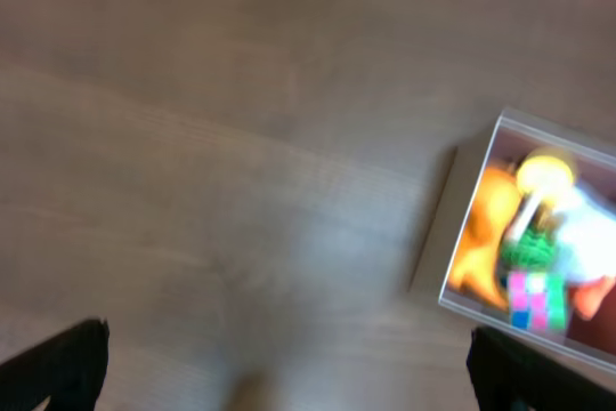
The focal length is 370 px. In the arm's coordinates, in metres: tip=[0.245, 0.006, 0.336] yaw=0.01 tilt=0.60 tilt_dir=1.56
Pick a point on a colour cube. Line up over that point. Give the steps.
Colour cube: at (536, 289)
Where the gripper would land: (284, 277)
Error right in the picture ≈ 0.258 m
Error up in the picture ≈ -0.007 m
Picture right, in the arm's axes = (cos(yaw), sin(yaw)) = (cos(0.01), sin(0.01)) = (1.000, 0.010)
Picture up, in the arm's axes = (-sin(yaw), cos(yaw)) = (-0.010, 1.000)
Move = error right × picture right + error up × picture up = 0.258 × (1.000, 0.010) + (-0.007) × (-0.010, 1.000) = (0.258, -0.004) m
Goal = tip + move = (0.245, 0.006) + (0.258, -0.004) = (0.503, 0.002) m
Distance to move = √(0.258² + (-0.004)²) = 0.258 m
Lined up before moving (within 0.02 m)? 0.258 ≥ 0.02, so no
